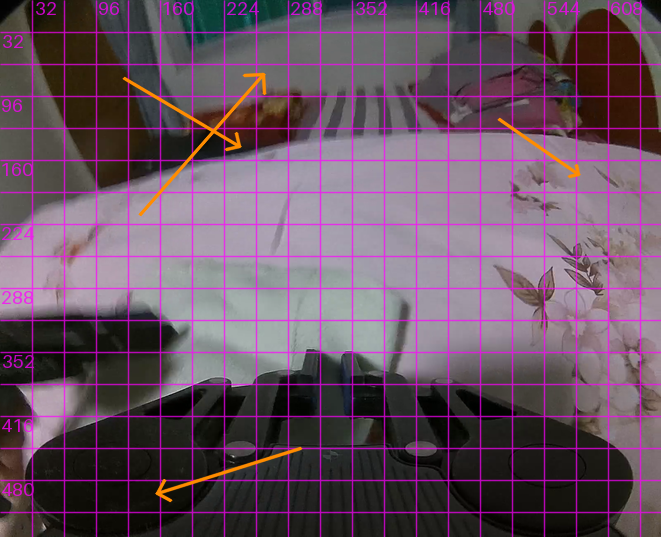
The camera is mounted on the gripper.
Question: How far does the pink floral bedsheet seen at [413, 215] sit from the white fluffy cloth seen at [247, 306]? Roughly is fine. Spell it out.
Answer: fifteen centimetres

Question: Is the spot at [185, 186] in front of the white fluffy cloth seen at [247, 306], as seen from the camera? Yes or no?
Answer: no

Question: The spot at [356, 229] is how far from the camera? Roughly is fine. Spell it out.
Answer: twenty-three centimetres

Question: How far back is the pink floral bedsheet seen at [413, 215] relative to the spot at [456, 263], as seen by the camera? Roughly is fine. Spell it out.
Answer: three centimetres

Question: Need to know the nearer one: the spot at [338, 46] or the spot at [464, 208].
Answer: the spot at [464, 208]

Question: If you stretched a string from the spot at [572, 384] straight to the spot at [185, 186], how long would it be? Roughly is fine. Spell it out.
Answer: forty-three centimetres

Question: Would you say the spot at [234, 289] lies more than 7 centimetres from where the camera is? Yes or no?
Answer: yes

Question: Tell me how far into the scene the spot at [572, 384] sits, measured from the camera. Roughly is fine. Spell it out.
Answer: thirteen centimetres

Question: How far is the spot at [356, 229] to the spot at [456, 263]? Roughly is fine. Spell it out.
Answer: eight centimetres

